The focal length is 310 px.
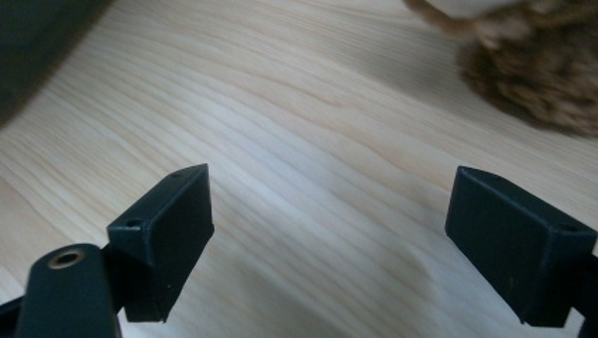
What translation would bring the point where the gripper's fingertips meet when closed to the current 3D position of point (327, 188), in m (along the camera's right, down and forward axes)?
(0.004, 0.002, 0.018)

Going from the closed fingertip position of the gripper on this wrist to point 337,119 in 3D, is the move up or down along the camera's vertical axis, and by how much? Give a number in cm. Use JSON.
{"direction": "up", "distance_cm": 3.1}

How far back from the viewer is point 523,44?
0.126 m

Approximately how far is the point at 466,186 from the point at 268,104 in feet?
0.336

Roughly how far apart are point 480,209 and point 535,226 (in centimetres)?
1.6

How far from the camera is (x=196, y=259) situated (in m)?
0.081

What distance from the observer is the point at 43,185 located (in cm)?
13.5

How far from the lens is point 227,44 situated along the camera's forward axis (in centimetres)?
18.5

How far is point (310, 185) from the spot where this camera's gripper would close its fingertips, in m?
0.020

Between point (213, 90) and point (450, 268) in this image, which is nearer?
point (450, 268)

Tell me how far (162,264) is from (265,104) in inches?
4.25

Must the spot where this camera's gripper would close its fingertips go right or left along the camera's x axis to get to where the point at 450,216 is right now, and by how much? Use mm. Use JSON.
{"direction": "right", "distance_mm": 36}

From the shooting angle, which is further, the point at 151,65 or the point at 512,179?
the point at 151,65

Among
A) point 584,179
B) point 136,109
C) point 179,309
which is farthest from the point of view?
point 136,109

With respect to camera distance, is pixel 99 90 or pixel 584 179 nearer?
pixel 584 179

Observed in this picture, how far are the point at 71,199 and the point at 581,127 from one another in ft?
0.744

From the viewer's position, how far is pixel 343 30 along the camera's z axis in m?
0.190

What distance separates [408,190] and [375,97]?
5.4 cm

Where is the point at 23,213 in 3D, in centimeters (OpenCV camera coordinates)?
(-11.5, 1.9, 12.8)

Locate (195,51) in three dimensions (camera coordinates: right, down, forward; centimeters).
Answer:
(-6.1, -7.0, 18.2)

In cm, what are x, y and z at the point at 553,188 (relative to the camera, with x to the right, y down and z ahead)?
(10.7, 0.8, 12.7)

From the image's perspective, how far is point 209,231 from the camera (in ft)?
0.288

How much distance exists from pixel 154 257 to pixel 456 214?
0.258 feet

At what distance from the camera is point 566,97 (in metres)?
0.127

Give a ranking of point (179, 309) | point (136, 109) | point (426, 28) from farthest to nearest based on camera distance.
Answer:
point (426, 28), point (136, 109), point (179, 309)

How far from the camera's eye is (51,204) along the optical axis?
0.130m

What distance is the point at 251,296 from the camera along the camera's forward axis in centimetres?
10.9
